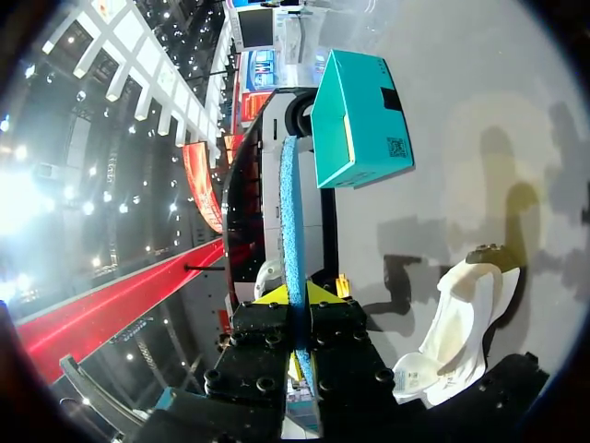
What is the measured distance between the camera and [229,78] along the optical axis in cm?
706.2

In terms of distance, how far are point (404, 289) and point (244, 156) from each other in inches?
102.73

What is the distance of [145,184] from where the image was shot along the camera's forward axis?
4.868 m

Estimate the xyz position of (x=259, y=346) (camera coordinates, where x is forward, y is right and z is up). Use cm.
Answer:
(6.8, -1.7, -5.7)

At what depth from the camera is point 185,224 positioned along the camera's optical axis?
22.394 feet

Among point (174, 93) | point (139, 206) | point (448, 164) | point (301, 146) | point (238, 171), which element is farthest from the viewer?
point (174, 93)

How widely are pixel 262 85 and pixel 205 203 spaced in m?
5.035

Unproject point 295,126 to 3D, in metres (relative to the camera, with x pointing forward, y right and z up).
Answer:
(2.617, -0.055, 1.228)

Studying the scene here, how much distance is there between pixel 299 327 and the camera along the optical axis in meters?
0.088

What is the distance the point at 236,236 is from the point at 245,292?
0.836 m

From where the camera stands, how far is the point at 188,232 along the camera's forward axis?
6926mm

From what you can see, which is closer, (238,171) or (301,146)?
(301,146)

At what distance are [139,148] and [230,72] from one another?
5363 mm

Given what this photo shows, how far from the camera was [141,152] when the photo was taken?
15.058 feet

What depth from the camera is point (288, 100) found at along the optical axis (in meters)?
2.641

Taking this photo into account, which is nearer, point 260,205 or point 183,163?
point 260,205

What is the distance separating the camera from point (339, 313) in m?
0.080

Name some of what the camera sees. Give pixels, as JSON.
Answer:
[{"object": "insole", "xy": [290, 212]}]
